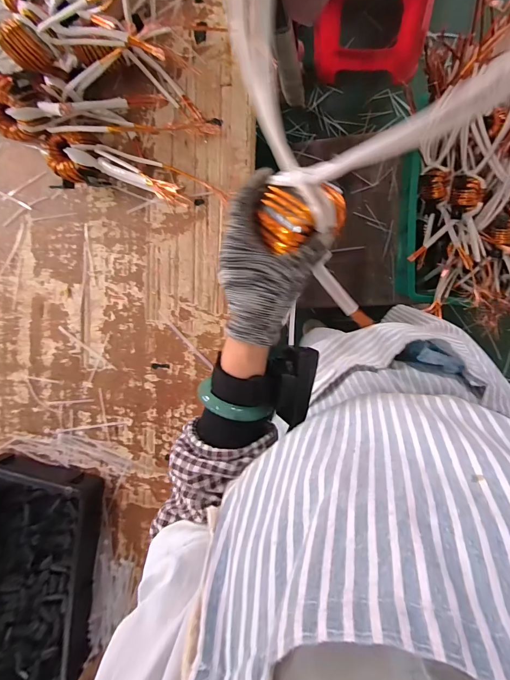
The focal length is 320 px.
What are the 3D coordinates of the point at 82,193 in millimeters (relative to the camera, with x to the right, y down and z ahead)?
(-314, -281, 570)

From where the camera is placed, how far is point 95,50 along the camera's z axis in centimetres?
43.1

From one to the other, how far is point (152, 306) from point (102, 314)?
103mm

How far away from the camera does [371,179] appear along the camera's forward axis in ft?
3.06

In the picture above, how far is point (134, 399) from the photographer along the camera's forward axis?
619 mm

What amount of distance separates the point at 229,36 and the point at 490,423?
0.63 metres

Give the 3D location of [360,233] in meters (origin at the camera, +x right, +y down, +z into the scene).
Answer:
(0.340, -0.357, 0.944)

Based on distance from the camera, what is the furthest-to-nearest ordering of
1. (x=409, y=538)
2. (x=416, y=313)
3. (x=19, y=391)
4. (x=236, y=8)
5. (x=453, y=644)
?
(x=19, y=391) > (x=416, y=313) > (x=236, y=8) > (x=409, y=538) > (x=453, y=644)

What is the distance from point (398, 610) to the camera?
130 millimetres

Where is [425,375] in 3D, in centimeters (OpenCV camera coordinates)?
(18.6, 3.0, 34.8)

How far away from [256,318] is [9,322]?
62.9cm

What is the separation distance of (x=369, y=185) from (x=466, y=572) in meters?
1.05

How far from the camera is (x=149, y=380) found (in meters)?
0.60

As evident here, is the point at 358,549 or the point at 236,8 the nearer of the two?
the point at 358,549

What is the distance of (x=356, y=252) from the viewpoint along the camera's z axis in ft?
3.14

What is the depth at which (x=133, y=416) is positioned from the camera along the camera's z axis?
627mm

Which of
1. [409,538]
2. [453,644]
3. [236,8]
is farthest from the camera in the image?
[236,8]

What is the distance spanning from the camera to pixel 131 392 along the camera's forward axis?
618 mm

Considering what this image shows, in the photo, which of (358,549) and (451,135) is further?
(451,135)

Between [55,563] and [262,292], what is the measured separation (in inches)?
27.75

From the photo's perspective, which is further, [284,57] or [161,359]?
[284,57]

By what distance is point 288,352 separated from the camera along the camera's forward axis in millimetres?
318

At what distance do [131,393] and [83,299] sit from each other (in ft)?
0.63
